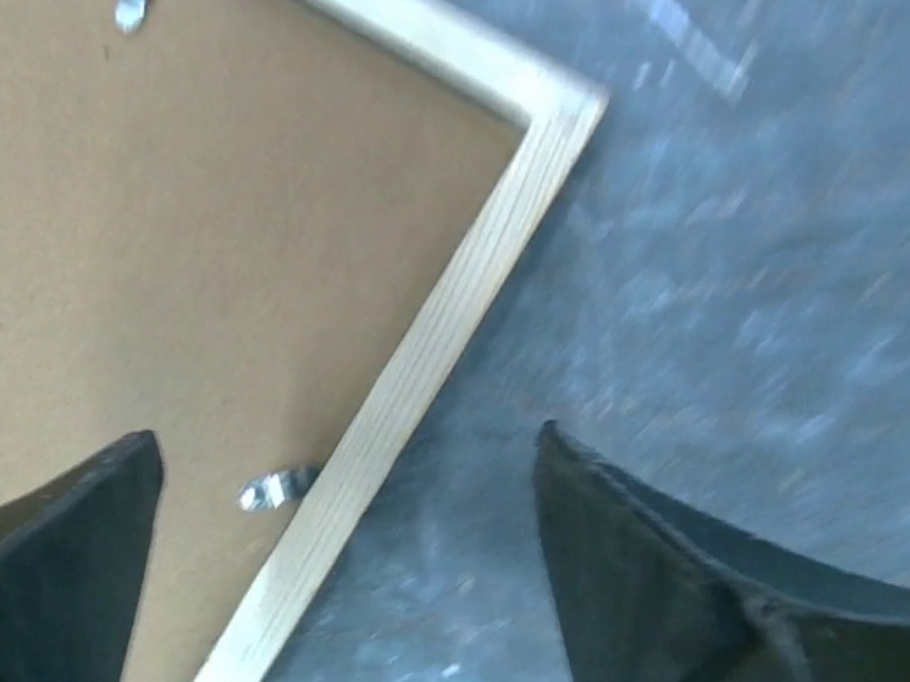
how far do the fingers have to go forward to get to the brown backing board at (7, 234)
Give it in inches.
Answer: 3.2 in
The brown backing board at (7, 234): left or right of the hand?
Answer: left
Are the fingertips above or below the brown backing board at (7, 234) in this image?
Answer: below
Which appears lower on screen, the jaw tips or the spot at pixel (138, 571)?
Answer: the spot at pixel (138, 571)
